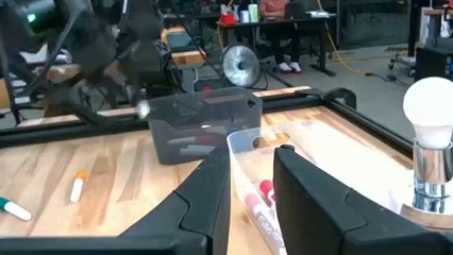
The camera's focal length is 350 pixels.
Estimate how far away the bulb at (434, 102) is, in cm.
36.6
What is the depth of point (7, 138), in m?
0.706
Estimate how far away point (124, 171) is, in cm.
56.3
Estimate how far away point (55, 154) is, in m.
0.653
